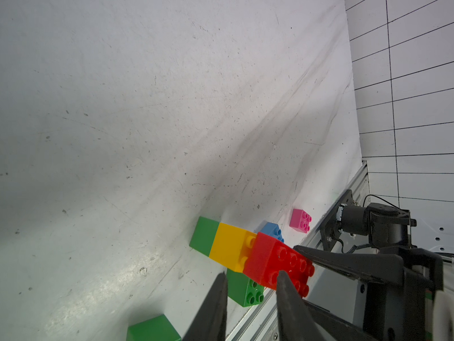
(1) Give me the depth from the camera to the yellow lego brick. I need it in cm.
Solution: 16.3 cm
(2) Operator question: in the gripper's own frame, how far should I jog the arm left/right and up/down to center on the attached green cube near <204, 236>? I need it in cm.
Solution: 4.0 cm left, then 5.3 cm down
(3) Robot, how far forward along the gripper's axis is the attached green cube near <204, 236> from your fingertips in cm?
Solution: 8.2 cm
